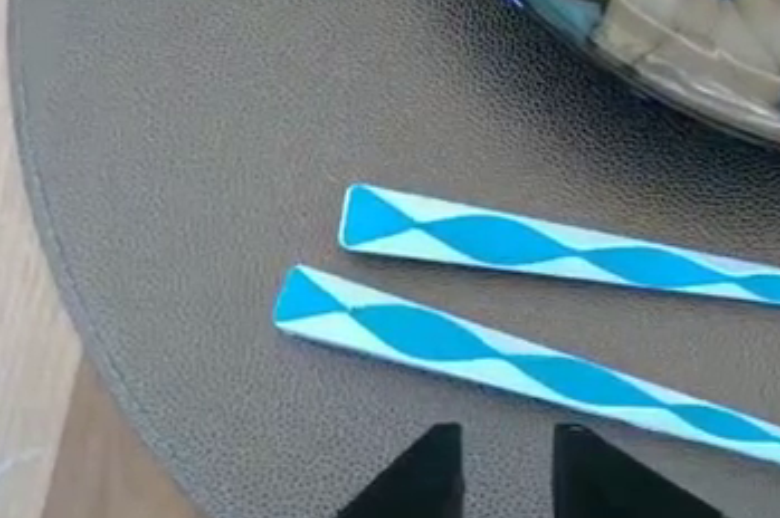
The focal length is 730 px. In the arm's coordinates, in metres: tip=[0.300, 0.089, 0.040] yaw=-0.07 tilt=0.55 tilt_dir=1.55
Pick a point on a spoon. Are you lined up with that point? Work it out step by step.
Spoon: at (559, 371)
Going straight down, the gripper lands at: (498, 464)
Offset right in the image ≈ 0.014 m
Offset up in the image ≈ 0.021 m
Image right, in the arm's axes = (cos(yaw), sin(yaw)) = (cos(-0.07), sin(-0.07)) = (0.998, -0.070)
Image up, in the arm's axes = (-sin(yaw), cos(yaw)) = (0.070, 0.998)
Move = offset right × image right + offset up × image up = 0.014 × (0.998, -0.070) + 0.021 × (0.070, 0.998) = (0.015, 0.020) m
Goal = tip + move = (0.300, 0.089) + (0.015, 0.020) = (0.315, 0.109) m
Length of the move = √(0.015² + 0.020²) = 0.025 m
Lined up (within 0.02 m)? 0.025 ≥ 0.02, so no
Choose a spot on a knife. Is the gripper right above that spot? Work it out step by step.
Knife: at (602, 260)
Going straight down, the gripper lands at: (498, 464)
Offset right in the image ≈ 0.024 m
Offset up in the image ≈ 0.047 m
Image right, in the arm's axes = (cos(yaw), sin(yaw)) = (cos(-0.07), sin(-0.07)) = (0.998, -0.070)
Image up, in the arm's axes = (-sin(yaw), cos(yaw)) = (0.070, 0.998)
Move = offset right × image right + offset up × image up = 0.024 × (0.998, -0.070) + 0.047 × (0.070, 0.998) = (0.027, 0.045) m
Goal = tip + move = (0.300, 0.089) + (0.027, 0.045) = (0.327, 0.134) m
Length of the move = √(0.027² + 0.045²) = 0.052 m
Lined up (within 0.02 m)? 0.052 ≥ 0.02, so no
